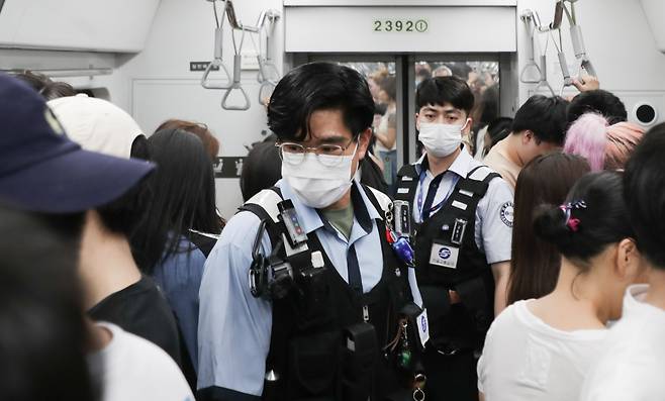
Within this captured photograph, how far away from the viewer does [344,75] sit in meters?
2.04

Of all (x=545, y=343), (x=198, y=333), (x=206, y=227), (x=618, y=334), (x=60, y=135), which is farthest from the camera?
(x=206, y=227)

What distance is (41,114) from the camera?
894 millimetres

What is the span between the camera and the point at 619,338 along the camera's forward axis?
46.8 inches

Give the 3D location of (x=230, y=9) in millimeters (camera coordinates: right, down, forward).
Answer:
(-647, -1217, 5070)

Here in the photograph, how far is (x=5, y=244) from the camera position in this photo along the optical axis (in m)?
0.53

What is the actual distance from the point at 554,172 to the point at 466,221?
31.0 inches

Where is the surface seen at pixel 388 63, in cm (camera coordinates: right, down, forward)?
(44, -108, 627)

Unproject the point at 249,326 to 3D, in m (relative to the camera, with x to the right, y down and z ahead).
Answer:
(-0.20, 0.30, 1.87)

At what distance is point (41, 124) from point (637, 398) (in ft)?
2.84

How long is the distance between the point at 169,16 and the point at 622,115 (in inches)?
146

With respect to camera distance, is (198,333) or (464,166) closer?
(198,333)

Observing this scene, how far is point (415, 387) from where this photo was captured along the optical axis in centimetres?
216

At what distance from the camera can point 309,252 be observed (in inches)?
76.0

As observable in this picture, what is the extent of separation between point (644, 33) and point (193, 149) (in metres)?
4.63

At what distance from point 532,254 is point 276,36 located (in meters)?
4.16

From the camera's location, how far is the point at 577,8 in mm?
6000

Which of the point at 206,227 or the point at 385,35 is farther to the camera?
the point at 385,35

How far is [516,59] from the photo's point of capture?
600cm

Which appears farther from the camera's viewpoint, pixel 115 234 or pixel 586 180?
pixel 586 180

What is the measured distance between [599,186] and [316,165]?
703mm

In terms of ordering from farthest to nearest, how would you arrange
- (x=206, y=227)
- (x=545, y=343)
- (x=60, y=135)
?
(x=206, y=227) > (x=545, y=343) > (x=60, y=135)

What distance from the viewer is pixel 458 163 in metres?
3.22
